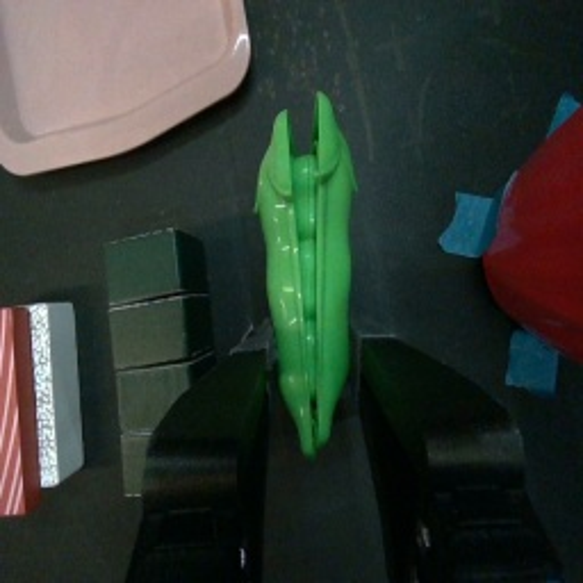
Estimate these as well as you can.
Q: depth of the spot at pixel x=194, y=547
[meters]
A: Roughly 0.066 m from the viewpoint.
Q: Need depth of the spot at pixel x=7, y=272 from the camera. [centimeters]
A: Depth: 20.9 cm.
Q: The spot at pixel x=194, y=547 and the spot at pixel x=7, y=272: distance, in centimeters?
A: Around 21.1 cm.
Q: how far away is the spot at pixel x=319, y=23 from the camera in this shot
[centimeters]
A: I'd estimate 19.7 cm.
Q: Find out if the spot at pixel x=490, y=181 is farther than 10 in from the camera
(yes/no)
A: no
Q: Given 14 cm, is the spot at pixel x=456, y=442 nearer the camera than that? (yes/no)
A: yes
